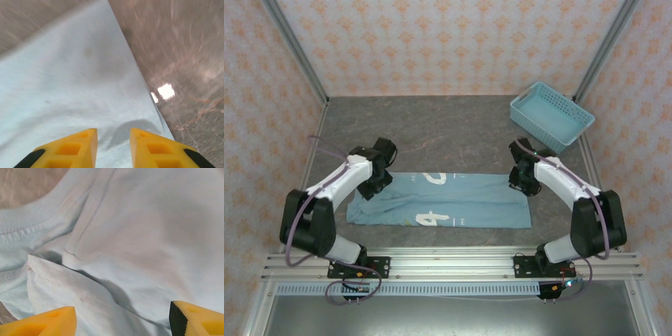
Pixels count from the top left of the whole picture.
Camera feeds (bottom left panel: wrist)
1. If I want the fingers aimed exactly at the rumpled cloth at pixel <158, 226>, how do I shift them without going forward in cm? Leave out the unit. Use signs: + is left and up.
[-2.9, +2.2]
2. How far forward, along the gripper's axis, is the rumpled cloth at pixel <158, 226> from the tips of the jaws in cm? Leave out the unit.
6.9
